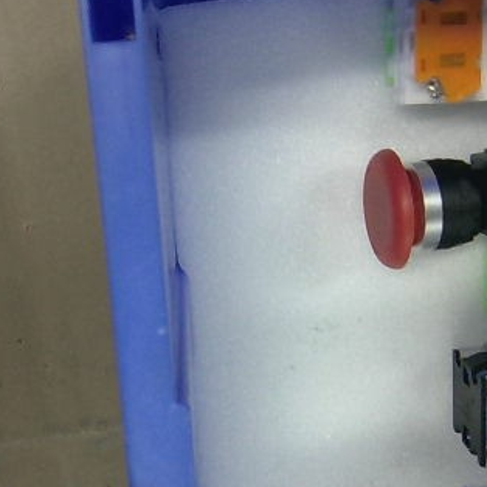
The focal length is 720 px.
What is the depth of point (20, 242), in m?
0.28
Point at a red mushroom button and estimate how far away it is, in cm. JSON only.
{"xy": [391, 203], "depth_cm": 22.5}
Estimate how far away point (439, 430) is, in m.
0.28
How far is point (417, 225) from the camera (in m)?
0.23
